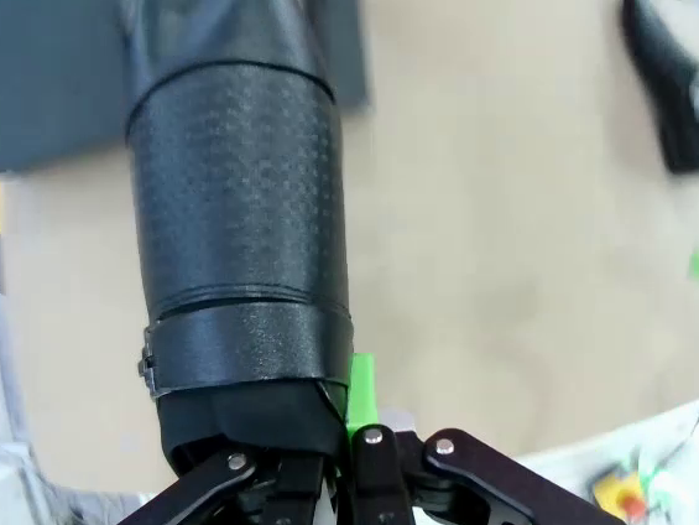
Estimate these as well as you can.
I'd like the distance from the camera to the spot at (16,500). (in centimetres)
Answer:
119.0 cm.
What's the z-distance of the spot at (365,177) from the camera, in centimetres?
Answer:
45.6 cm.
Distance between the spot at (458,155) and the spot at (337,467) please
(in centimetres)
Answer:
40.9 cm.
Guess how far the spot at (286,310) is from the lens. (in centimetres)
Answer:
11.1 cm.
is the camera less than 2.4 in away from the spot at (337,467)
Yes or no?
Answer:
No.
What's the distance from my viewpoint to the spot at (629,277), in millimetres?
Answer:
475 mm.
